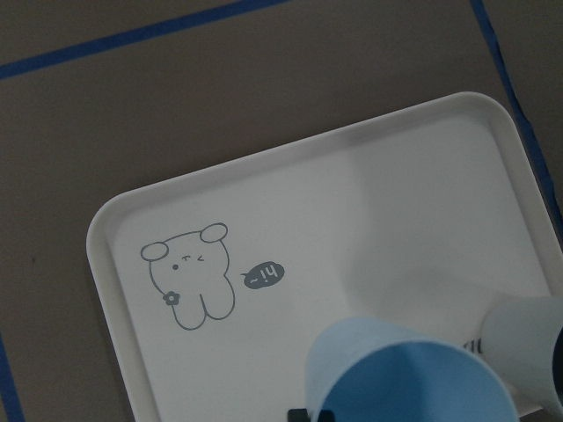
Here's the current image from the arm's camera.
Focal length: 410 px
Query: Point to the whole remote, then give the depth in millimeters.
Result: This photo doesn't show any whole remote.
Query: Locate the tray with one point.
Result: <290, 220>
